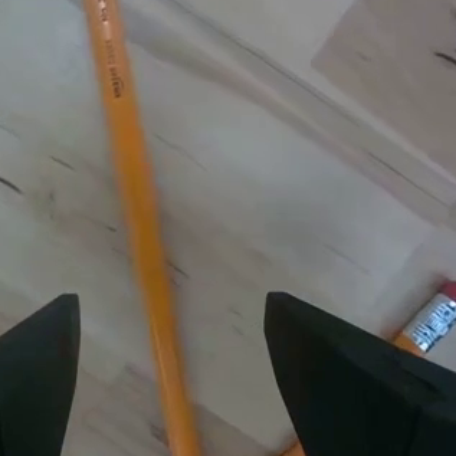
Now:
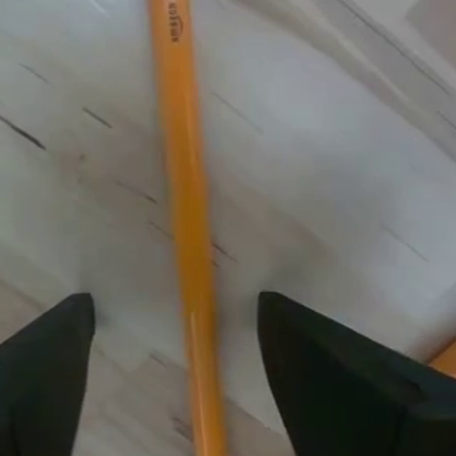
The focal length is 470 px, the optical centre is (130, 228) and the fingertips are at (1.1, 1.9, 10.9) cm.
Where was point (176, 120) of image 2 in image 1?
[125, 158]
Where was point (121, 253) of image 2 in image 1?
[91, 277]
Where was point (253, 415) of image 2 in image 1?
[225, 419]
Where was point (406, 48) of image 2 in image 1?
[316, 90]
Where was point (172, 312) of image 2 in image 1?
[140, 327]
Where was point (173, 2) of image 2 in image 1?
[113, 66]
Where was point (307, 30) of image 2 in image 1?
[232, 82]
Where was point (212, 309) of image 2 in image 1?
[174, 323]
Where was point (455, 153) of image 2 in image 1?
[371, 174]
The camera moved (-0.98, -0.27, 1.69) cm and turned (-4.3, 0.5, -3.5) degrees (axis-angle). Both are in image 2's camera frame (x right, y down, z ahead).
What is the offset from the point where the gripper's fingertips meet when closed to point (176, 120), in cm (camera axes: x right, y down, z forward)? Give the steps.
In image 1: (125, 158)
Lens distortion: small
Without the rotation = (125, 158) rotated by (4.3, -0.5, 3.5) degrees = (126, 121)
Shift in x = 126 - 176 = -50 px
Pixels from centre = 126 - 130 = -4 px
Depth = (focal length · move right - pixels from centre · move ahead) / shift = (470 · (-0.98) - (-4) · 1.69) / (-50) = (-460.6 - (-6.76)) / (-50) = -453.84 / (-50) = 9.1 cm
Right of the camera = (x - centre x) · depth / focal length = (176 - 130) · 9.1 / 470 = 0.9 cm
Down from the camera = (y - centre y) · depth / focal length = (120 - 228) · 9.1 / 470 = -2.1 cm
Offset = (right, down, depth) - fingertips = (0.9, -2.1, 9.1) - (1.1, 1.9, 10.9) = (-0.2, -4.0, -1.8) cm
Between the fingers? no
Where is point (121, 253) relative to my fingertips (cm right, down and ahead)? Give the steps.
In image 1: (91, 277)
Lens distortion: small
Without the rotation = (91, 277) rotated by (4.3, -0.5, 3.5) degrees = (85, 239)
Shift in x = 85 - 121 = -36 px
Pixels from centre = 85 - 130 = -45 px
Depth = (focal length · move right - pixels from centre · move ahead) / shift = (470 · (-0.98) - (-45) · 1.69) / (-36) = (-460.6 - (-76.05)) / (-36) = -384.55 / (-36) = 10.7 cm
Right of the camera = (x - centre x) · depth / focal length = (121 - 130) · 10.7 / 470 = -0.2 cm
Down from the camera = (y - centre y) · depth / focal length = (253 - 228) · 10.7 / 470 = 0.6 cm
Offset = (right, down, depth) - fingertips = (-0.2, 0.6, 10.7) - (1.1, 1.9, 10.9) = (-1.3, -1.3, -0.2) cm
Between the fingers? maybe
